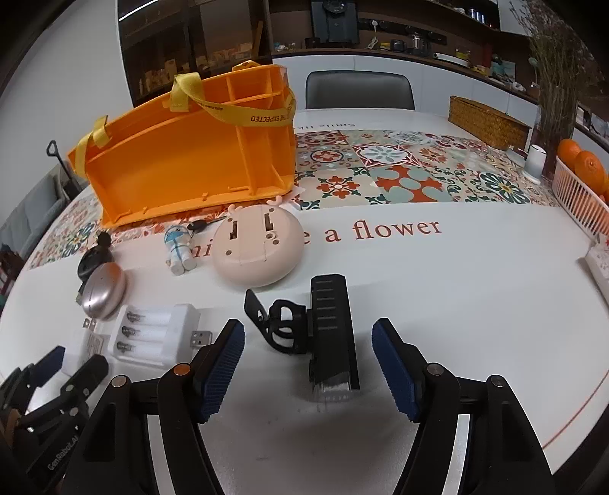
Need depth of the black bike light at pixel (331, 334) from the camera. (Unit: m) 0.114
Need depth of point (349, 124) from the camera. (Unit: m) 0.472
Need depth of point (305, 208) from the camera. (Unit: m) 0.238
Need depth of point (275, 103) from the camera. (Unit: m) 0.176
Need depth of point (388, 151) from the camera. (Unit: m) 0.343
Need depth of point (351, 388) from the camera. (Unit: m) 0.094
